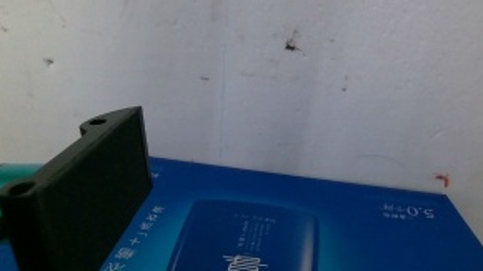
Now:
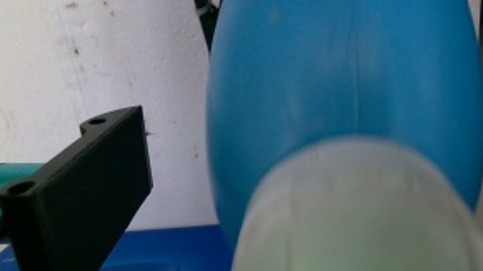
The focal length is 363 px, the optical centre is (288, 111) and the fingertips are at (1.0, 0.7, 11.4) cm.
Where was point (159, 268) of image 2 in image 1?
[289, 215]
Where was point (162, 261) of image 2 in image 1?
[288, 207]
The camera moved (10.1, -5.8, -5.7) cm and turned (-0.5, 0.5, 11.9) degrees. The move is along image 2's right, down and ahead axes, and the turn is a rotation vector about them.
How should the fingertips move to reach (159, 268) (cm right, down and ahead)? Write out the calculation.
In image 1: (289, 215)
Lens distortion: small
With the camera's turn undone = (289, 215) rotated by (0.5, -0.5, -11.9) degrees = (307, 209)
Shift in x = 307 - 159 = 148 px
Pixels from centre = 307 - 288 = 19 px
Depth = (focal length * move right - pixels from centre * move ahead) / shift = (363 * 10.1 - 19 * (-5.7)) / 148 = (3666.3 - (-108.3)) / 148 = 3774.6 / 148 = 25.5 cm
Right of the camera: about -9.2 cm
Down from the camera: about 11.1 cm
From the fingertips = (right, down, depth) - fingertips = (-9.2, 11.1, 25.5) - (1.0, 0.7, 11.4) = (-10.2, 10.4, 14.1) cm
If I closed now, would that point be between the fingertips? no
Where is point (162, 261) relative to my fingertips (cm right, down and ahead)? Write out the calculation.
In image 1: (288, 207)
Lens distortion: small
With the camera's turn undone = (288, 207) rotated by (0.5, -0.5, -11.9) degrees = (304, 202)
Shift in x = 304 - 162 = 142 px
Pixels from centre = 304 - 288 = 16 px
Depth = (focal length * move right - pixels from centre * move ahead) / shift = (363 * 10.1 - 16 * (-5.7)) / 142 = (3666.3 - (-91.2)) / 142 = 3757.5 / 142 = 26.5 cm
Right of the camera: about -9.3 cm
Down from the camera: about 11.1 cm
From the fingertips = (right, down, depth) - fingertips = (-9.3, 11.1, 26.5) - (1.0, 0.7, 11.4) = (-10.3, 10.4, 15.1) cm
If I closed now, would that point be between the fingertips? no
